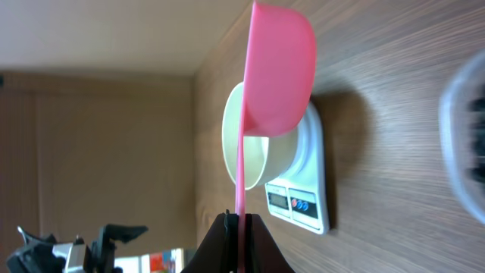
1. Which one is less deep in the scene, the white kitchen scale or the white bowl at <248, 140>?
It looks like the white kitchen scale is nearer.
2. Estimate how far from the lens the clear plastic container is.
It's about 6.3 inches away.
